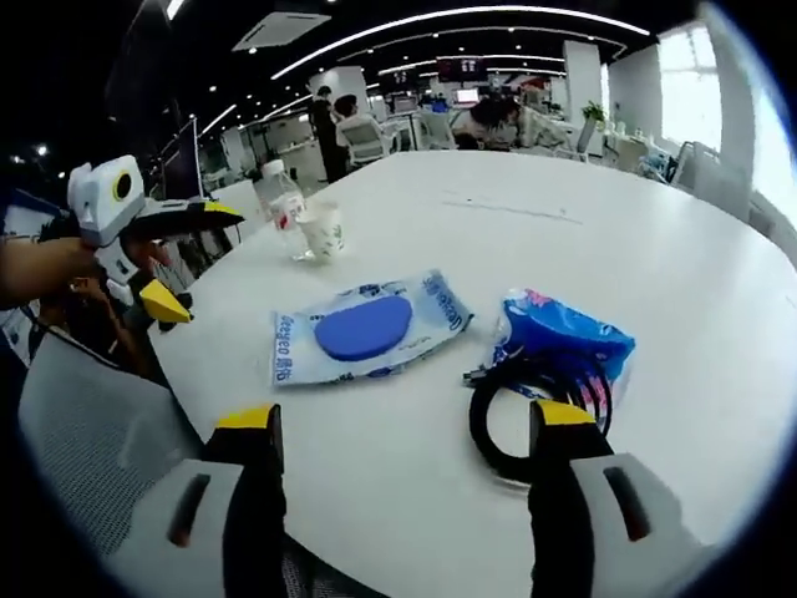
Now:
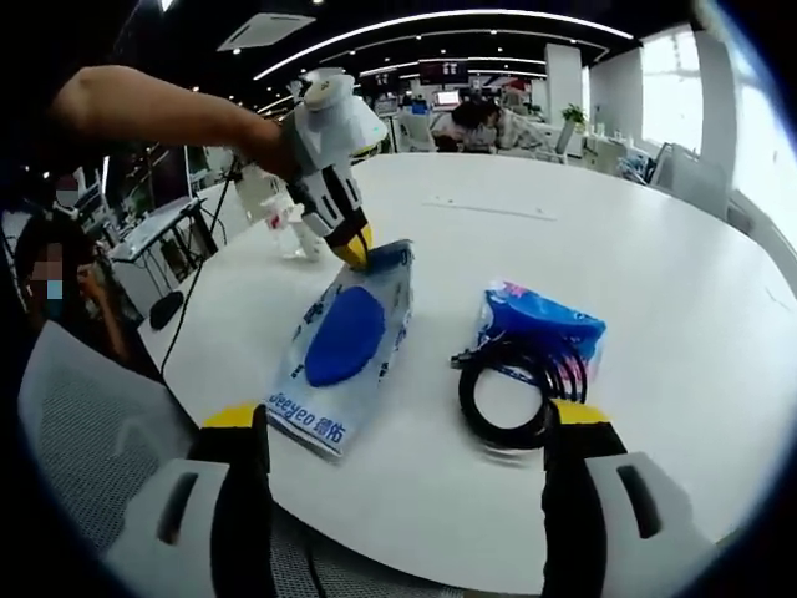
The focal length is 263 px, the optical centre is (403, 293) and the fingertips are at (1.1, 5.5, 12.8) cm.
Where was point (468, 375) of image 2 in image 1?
[482, 395]
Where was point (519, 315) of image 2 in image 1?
[541, 329]
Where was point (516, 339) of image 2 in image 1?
[535, 356]
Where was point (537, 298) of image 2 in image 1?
[560, 308]
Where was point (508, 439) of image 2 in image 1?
[519, 468]
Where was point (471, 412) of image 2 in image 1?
[481, 438]
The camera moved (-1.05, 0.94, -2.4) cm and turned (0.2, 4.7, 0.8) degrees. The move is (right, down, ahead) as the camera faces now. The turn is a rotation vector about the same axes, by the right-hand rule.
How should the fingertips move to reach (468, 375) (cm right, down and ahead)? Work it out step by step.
Same point in image 1: (482, 395)
Lens distortion: too large to triangulate
Estimated depth ~ 22.0 cm
Right of the camera ~ 5.8 cm
Down from the camera ~ 7.3 cm
From the fingertips = (right, down, depth) - fingertips = (5.8, 7.3, 22.0) - (1.1, 5.5, 12.8) = (4.7, 1.8, 9.2) cm
Between the fingers? no
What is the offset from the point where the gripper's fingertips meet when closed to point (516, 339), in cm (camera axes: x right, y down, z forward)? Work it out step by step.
Same point in image 1: (535, 356)
Lens distortion: too large to triangulate
Estimated depth ~ 23.8 cm
Right of the camera ~ 11.0 cm
Down from the camera ~ 4.5 cm
From the fingertips = (right, down, depth) - fingertips = (11.0, 4.5, 23.8) - (1.1, 5.5, 12.8) = (9.9, -1.0, 11.0) cm
Between the fingers? no
